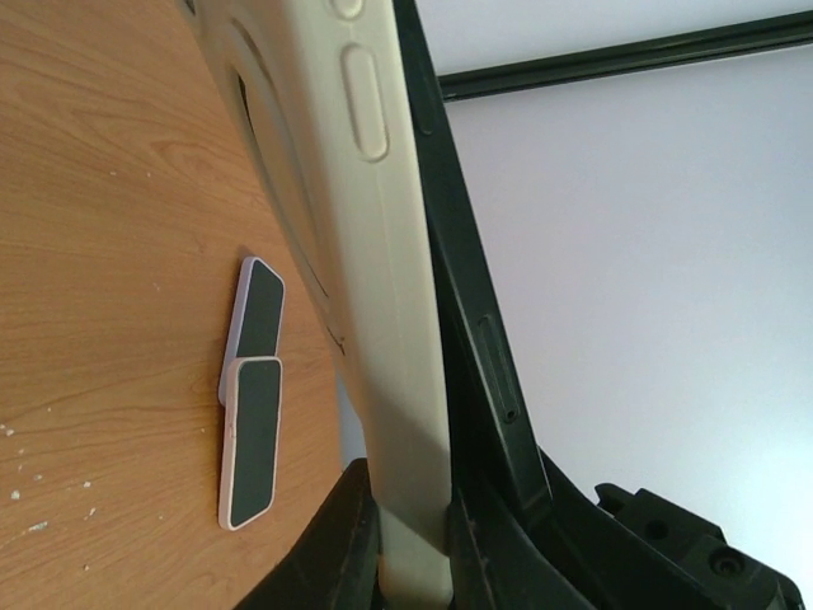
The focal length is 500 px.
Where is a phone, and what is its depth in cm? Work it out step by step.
Location: (252, 378)
Edges: (245, 524), (256, 357)
Size in the image = √((256 - 245)² + (524 - 357)²) = 167 px
Physical size ≈ 15.0 cm
Depth = focal length · physical size / size in the image = 500 · 15.0 / 167 = 44.9 cm
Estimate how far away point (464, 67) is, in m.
0.691
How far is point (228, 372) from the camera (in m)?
0.450
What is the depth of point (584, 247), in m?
0.709
